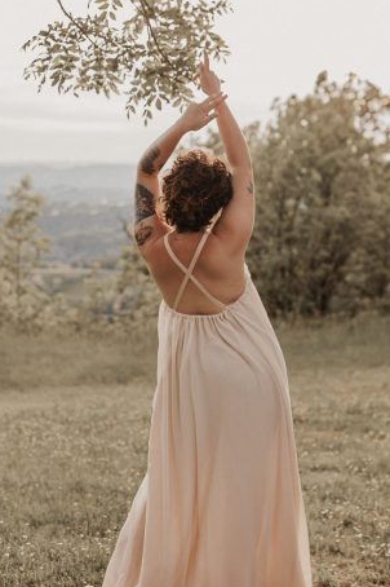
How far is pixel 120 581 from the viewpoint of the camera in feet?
16.9

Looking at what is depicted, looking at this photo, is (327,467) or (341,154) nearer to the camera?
(327,467)

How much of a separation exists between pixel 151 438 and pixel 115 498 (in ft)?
11.3

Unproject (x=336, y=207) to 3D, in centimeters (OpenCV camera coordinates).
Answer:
(406, -247, 2416)

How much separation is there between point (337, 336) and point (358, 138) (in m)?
8.61

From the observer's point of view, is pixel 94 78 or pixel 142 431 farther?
pixel 142 431

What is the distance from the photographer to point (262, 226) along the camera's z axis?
24607 millimetres

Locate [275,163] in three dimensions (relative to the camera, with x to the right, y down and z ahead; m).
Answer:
(2.37, -3.81, 24.65)

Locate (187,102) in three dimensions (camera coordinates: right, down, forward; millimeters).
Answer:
(-46, -1249, 5483)

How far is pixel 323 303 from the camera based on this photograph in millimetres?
24982

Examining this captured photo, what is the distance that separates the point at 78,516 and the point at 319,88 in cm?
2241

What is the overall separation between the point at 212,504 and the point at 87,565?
1760 mm

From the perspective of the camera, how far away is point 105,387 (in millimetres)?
16152

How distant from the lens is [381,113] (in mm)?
28048

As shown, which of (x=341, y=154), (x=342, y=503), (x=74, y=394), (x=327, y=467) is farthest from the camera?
(x=341, y=154)

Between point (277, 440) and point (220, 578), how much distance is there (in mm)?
843

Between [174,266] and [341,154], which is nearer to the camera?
[174,266]

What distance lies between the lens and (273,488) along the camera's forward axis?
16.0ft

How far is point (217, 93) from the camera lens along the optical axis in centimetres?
482

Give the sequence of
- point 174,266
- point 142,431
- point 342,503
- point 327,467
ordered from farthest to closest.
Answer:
point 142,431 > point 327,467 > point 342,503 > point 174,266

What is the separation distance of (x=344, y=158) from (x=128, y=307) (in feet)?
32.5

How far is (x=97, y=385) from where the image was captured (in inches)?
647

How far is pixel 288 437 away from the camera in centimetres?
486
